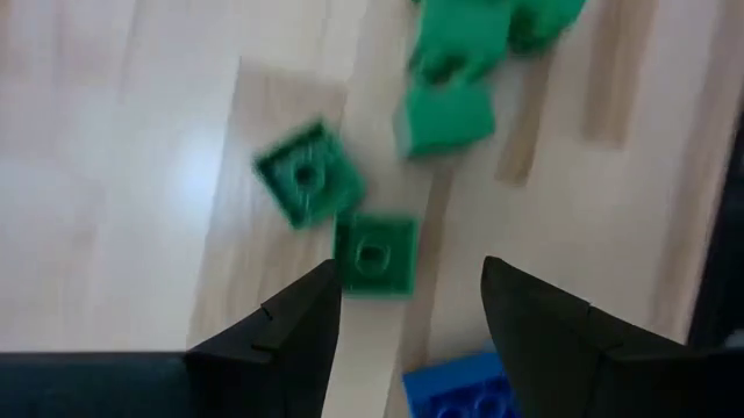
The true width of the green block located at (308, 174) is 3 centimetres.
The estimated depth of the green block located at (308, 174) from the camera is 14 centimetres.
